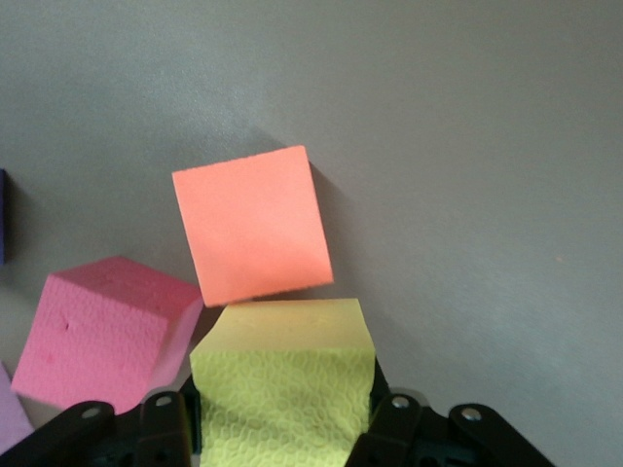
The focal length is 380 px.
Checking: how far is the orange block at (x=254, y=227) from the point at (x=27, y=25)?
0.193 m
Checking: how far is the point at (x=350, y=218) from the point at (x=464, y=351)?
0.107 m
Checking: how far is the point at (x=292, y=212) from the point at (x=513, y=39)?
0.168 m
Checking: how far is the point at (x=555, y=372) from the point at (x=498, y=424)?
0.163 m
